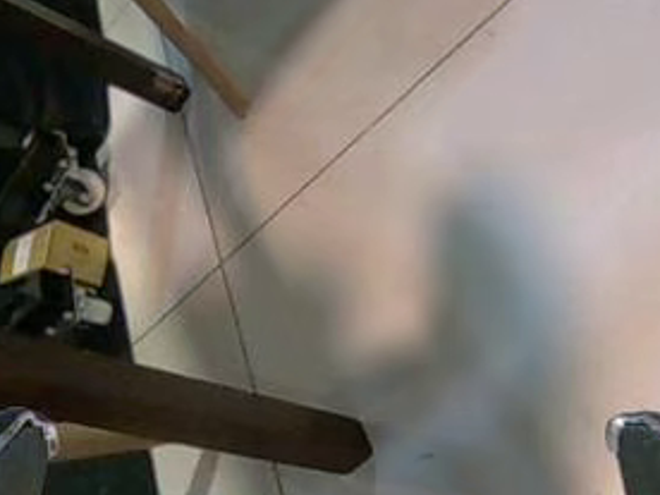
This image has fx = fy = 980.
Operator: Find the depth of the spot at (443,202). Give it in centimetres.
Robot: Roughly 97.2 centimetres from the viewpoint.
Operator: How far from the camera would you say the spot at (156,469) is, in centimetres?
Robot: I'd say 119.4 centimetres.
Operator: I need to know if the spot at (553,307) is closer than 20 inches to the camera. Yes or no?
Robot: no
